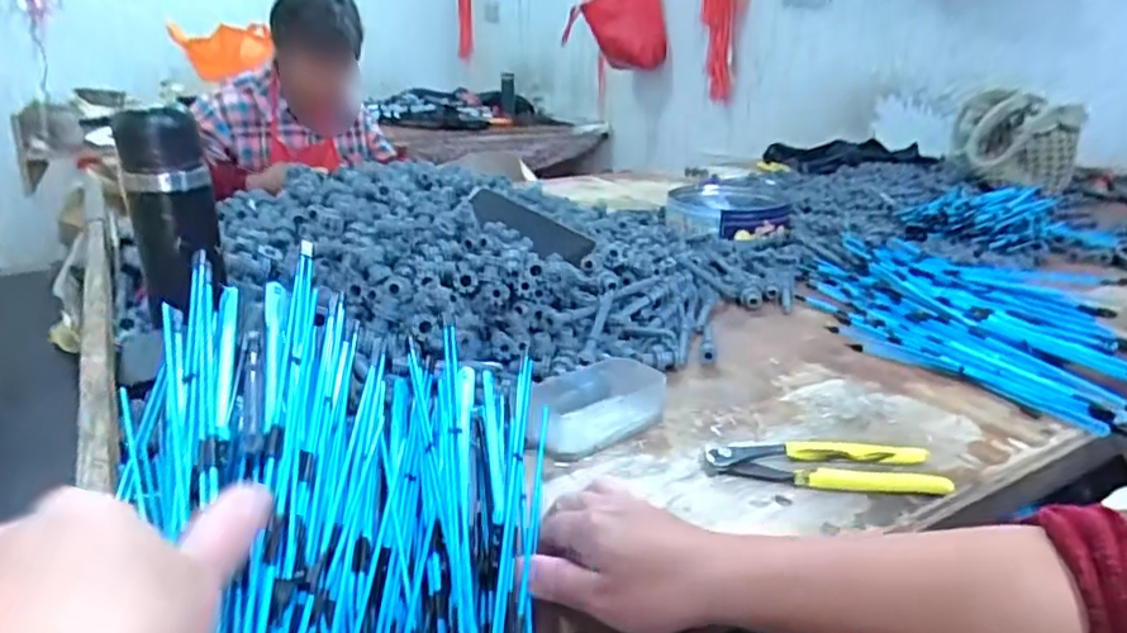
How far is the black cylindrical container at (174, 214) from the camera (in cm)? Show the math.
Opposite edges: (136, 108), (185, 310)
True span across the view: about 17.5 cm
Span in the image = sqrt((185 - 136)^2 + (310 - 108)^2) = 208 px
Focal length: about 720 px
Distance = focal length * true span / span in the image = 720 * 17.5 / 208 = 60.6 cm
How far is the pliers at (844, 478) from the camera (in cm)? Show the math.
Opposite edges: (705, 466), (951, 480)
True span across the view: about 17.6 cm
Span in the image = sqrt((951 - 705)^2 + (480 - 466)^2) = 246 px
Distance = focal length * true span / span in the image = 720 * 17.6 / 246 = 51.5 cm
